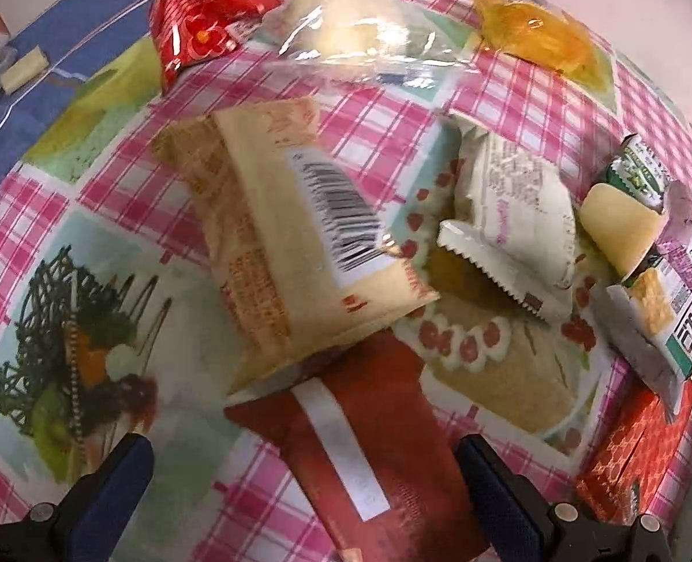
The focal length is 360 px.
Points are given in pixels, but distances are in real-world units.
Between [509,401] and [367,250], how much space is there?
0.081 m

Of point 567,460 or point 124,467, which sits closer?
point 124,467

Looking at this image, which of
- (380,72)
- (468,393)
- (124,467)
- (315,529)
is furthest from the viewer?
(380,72)

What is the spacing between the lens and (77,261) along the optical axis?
115mm

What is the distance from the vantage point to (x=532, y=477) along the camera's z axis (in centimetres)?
10.9

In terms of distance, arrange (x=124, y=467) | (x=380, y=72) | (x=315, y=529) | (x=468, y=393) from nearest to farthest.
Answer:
1. (x=124, y=467)
2. (x=315, y=529)
3. (x=468, y=393)
4. (x=380, y=72)

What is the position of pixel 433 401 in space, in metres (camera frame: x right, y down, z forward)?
(0.031, 0.040, 0.114)

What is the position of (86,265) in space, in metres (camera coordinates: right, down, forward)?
(-0.103, -0.010, 0.115)

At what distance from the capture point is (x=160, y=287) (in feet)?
0.380

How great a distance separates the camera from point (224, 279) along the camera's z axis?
8.9 cm

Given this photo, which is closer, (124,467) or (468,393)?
(124,467)

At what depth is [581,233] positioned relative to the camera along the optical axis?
0.485 ft

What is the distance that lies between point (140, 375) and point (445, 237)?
114 millimetres

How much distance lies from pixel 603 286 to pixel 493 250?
81 millimetres

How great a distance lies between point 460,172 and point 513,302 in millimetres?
55

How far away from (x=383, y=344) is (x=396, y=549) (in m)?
0.060

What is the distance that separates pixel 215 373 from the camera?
10.9 centimetres

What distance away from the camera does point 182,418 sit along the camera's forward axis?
0.103 metres

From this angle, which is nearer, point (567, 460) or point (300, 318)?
point (300, 318)

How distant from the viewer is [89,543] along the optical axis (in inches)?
1.81

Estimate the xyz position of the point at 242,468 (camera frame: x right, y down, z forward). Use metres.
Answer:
(-0.033, 0.060, 0.100)

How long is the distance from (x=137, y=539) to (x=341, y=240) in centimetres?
12.4

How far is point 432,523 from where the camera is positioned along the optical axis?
0.079m
